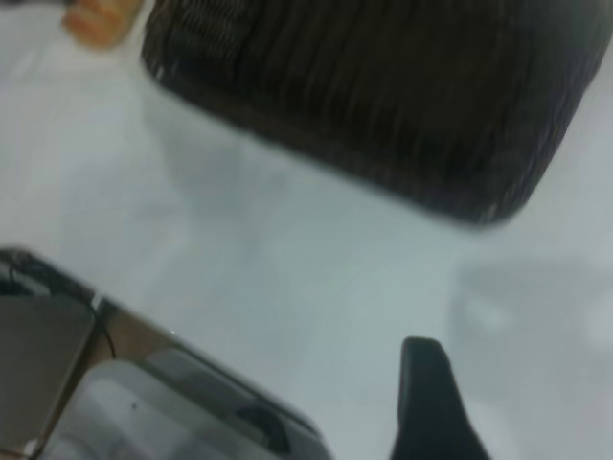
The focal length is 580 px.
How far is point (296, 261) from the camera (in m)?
0.51
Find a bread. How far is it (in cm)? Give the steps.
Pixel: (96, 19)
Edges: (62, 24), (132, 24)
Apparent size = 132 - 62 = 70 px
Actual size ≈ 6.4 cm
Distance = focal length × actual size / apparent size = 580 × 6.4 / 70 = 53.0 cm
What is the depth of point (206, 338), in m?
0.52
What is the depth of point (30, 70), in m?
0.59
